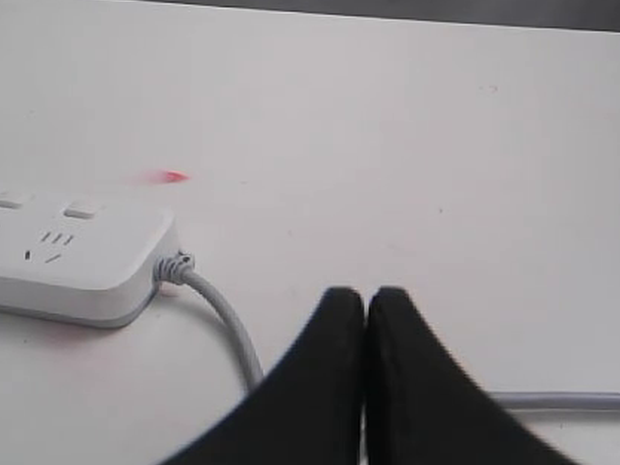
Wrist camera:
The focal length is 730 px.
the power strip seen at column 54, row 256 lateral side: left
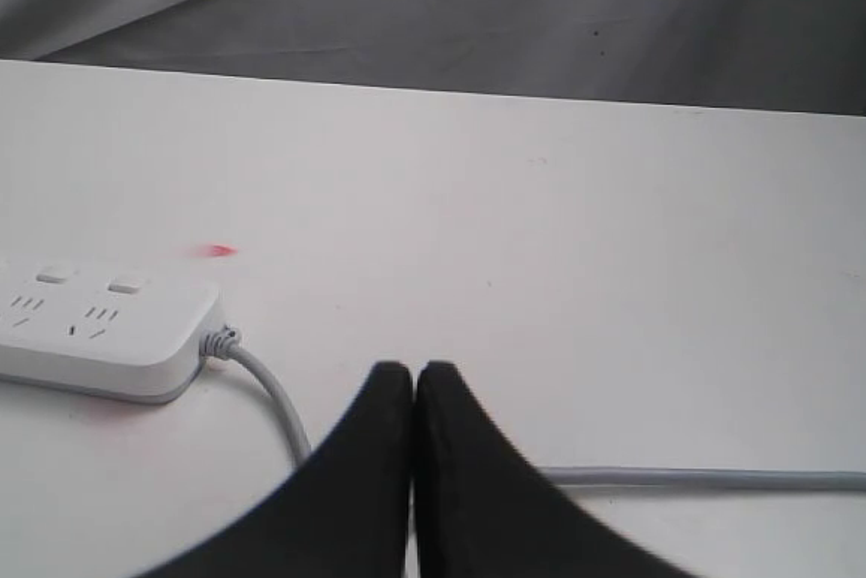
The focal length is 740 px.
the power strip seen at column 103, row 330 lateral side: left
